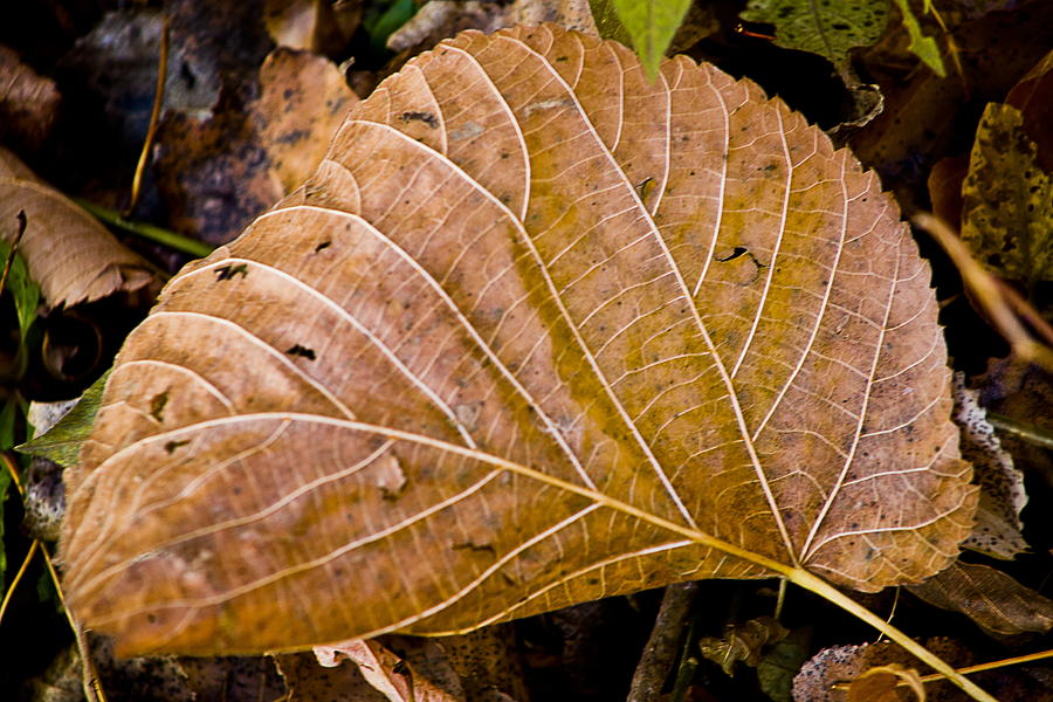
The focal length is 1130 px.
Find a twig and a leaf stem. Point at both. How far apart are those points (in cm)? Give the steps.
Twig: pixel (152, 121), depth ~ 15.8 cm
Leaf stem: pixel (146, 229), depth ~ 15.5 cm
Gap across the image ~ 1.6 cm
Depth gap = 15.8 - 15.5 = 0.3 cm
Straight-line distance = sqrt(gap across the image**2 + depth gap**2) = sqrt(1.6**2 + 0.3**2) = 1.6 cm
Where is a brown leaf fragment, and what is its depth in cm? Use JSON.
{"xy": [546, 362], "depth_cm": 10.9}
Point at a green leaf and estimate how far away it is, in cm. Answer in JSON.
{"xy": [69, 428], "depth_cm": 12.5}
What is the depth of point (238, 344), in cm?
10.5
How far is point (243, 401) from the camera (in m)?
0.103
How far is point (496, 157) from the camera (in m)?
0.111
